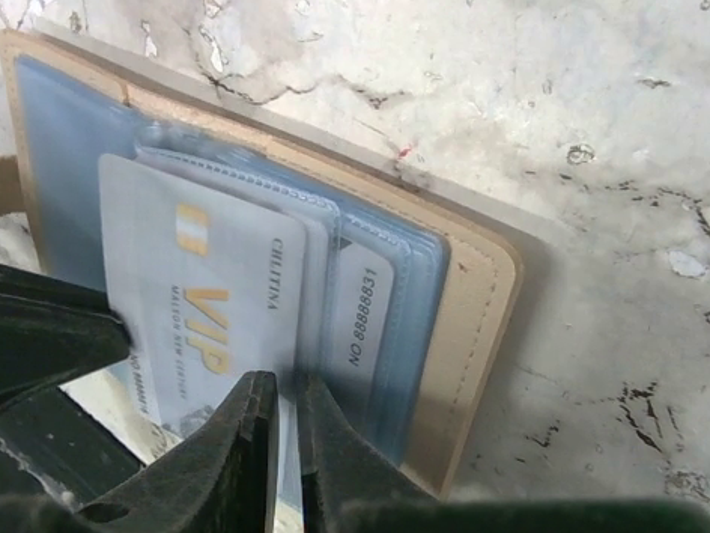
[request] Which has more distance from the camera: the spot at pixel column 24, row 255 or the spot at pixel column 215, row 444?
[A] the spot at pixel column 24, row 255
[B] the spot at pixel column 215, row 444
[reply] A
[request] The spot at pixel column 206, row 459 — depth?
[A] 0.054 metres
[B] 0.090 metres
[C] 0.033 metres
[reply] B
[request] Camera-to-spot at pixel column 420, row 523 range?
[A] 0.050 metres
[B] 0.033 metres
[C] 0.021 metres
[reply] B
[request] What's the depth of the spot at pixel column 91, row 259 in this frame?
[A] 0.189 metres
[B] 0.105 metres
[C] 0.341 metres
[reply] A
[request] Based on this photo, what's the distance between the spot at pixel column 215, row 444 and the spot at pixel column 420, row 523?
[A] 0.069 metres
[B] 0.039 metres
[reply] A
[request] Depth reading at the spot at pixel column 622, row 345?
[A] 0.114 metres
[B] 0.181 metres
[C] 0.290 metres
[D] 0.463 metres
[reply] A
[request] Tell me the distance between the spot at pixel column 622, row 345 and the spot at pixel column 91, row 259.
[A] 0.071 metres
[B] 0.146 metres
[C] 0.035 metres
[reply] B
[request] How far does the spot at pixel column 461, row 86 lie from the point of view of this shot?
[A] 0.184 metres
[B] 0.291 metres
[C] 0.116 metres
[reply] C
